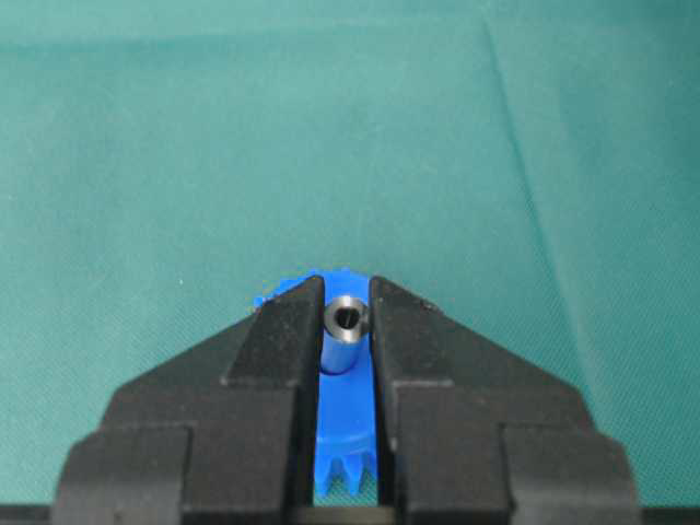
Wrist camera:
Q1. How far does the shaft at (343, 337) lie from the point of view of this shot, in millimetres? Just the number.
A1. 144

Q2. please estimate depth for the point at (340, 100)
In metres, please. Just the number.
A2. 0.287

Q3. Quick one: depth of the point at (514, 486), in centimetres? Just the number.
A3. 7.8

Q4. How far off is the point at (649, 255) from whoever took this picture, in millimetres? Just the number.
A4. 259

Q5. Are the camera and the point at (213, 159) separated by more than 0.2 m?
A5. yep

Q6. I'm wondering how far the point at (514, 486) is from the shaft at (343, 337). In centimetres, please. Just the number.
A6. 7.0

